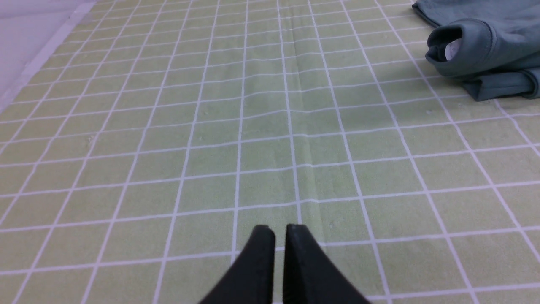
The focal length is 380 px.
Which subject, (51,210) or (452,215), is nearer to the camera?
(452,215)

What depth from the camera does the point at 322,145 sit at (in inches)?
13.00

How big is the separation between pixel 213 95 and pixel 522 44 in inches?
11.33

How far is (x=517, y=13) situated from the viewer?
39.8cm

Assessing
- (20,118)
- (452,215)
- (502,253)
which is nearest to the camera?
(502,253)

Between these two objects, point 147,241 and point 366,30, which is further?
point 366,30

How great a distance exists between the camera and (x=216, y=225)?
27.7 centimetres

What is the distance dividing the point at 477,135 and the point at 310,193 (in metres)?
0.151

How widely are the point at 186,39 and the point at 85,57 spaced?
13.6cm

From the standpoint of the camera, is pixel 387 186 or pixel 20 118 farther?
pixel 20 118

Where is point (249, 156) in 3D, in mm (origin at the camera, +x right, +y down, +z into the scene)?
(-19, -1, 330)

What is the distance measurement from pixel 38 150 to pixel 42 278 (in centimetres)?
16.0

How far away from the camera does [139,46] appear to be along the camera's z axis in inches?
20.69

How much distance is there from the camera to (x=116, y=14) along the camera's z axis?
2.060ft

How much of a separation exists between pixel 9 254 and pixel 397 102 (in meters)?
0.346

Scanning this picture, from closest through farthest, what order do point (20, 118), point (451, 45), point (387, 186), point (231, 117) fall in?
point (387, 186) < point (451, 45) < point (231, 117) < point (20, 118)

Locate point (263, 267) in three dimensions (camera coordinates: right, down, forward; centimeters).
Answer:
(-0.2, 2.5, 8.8)

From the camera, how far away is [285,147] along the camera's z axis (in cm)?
33.2

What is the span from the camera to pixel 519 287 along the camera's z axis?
0.218m

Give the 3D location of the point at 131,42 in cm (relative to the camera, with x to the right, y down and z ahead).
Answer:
(-19.7, -16.2, 53.8)

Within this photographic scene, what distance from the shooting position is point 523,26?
1.086ft

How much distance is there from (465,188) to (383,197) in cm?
5.9

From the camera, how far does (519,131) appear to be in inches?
12.44
